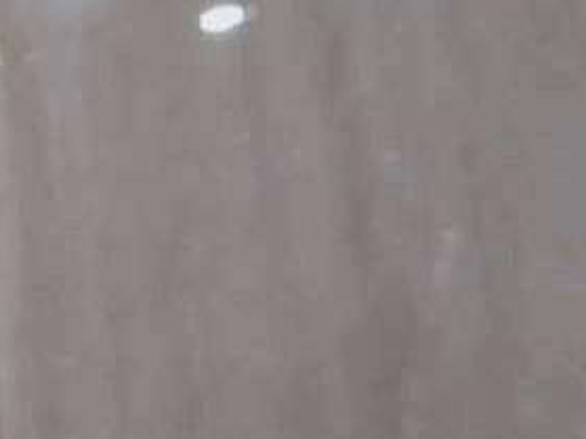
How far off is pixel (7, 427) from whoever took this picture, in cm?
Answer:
about 59.3 cm
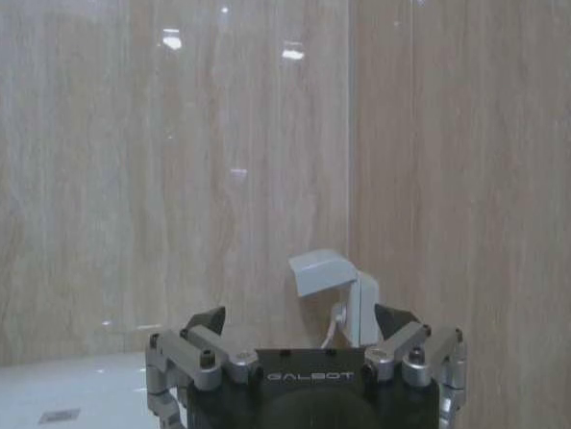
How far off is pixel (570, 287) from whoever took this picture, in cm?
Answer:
about 22.4 cm
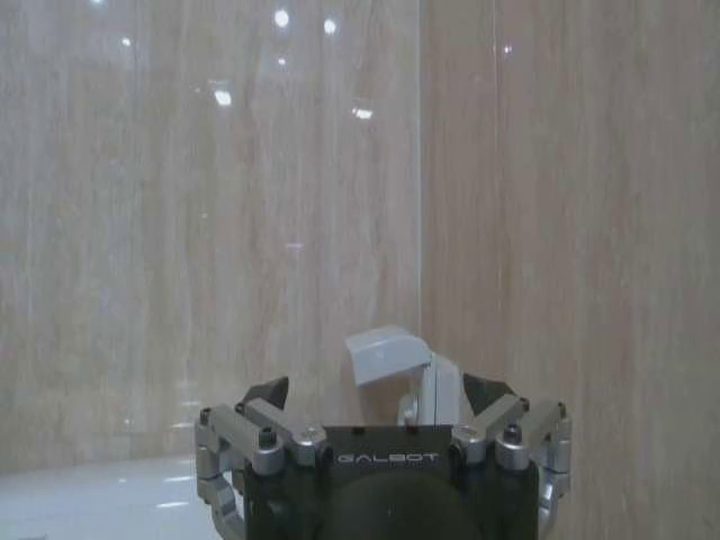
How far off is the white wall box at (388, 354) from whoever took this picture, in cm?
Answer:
about 46.8 cm
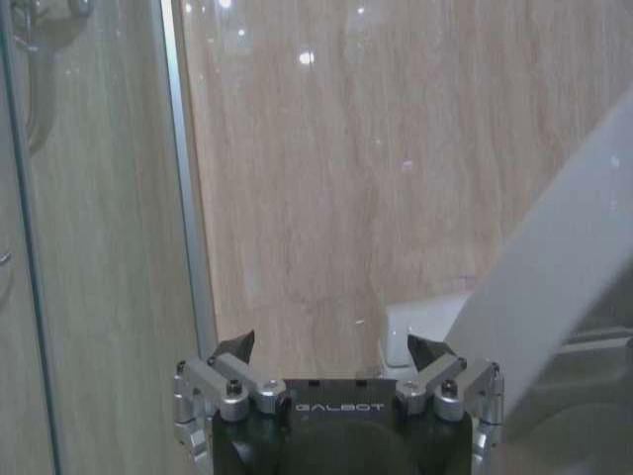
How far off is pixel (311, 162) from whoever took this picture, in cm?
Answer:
about 71.4 cm
